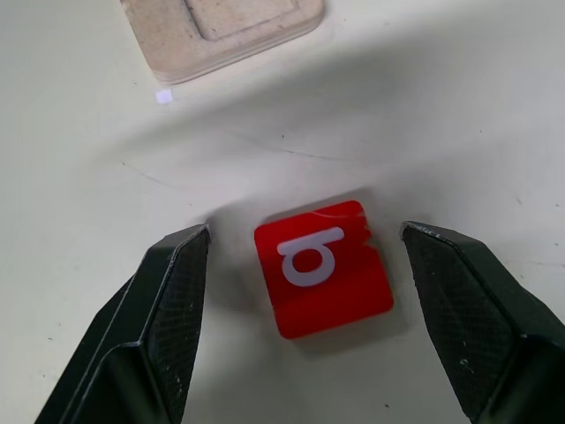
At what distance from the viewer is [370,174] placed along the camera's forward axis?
10.9 centimetres

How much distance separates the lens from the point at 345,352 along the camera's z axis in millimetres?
97

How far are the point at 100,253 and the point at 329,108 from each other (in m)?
0.086

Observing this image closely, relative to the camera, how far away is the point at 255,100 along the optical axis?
0.114m

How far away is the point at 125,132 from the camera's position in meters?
0.113

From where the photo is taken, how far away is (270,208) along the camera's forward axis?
10.8 centimetres

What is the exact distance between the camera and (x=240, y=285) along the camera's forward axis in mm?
103

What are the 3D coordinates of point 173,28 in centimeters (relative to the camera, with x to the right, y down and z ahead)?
(-3.4, -6.0, 11.4)

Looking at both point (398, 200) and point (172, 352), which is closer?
point (172, 352)

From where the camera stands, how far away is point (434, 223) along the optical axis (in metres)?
0.106

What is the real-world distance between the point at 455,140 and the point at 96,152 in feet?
0.381

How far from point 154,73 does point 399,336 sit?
0.111m

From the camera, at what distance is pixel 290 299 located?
9.7 cm

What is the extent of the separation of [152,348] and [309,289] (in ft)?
0.157

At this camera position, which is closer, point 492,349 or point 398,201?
point 492,349

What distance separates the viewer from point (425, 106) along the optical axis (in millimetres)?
114

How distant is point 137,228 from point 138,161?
22mm

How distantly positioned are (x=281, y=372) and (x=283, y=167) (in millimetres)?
60

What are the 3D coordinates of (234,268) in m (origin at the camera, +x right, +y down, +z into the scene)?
(-0.013, 0.017, 0.104)

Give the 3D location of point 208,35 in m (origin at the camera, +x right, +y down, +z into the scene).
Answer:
(-0.023, -0.058, 0.113)

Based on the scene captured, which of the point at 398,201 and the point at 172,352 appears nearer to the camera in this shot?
the point at 172,352
